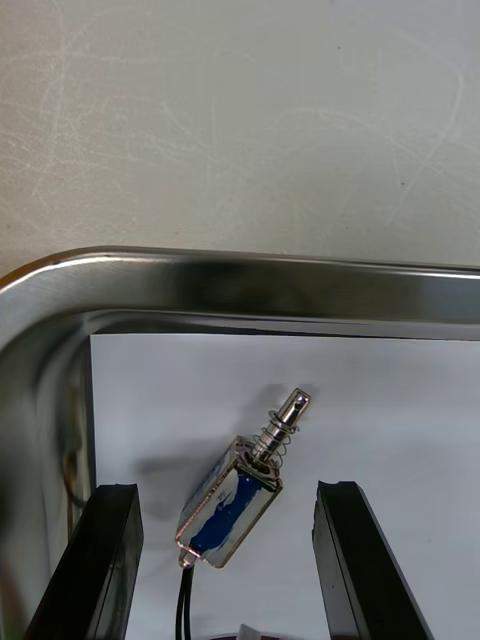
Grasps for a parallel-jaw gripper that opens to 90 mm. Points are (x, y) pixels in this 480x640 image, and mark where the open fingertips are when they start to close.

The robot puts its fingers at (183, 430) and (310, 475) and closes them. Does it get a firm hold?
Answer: Yes

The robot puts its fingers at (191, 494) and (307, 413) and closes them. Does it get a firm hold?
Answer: No

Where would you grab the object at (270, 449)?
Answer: [[184, 437], [287, 505]]

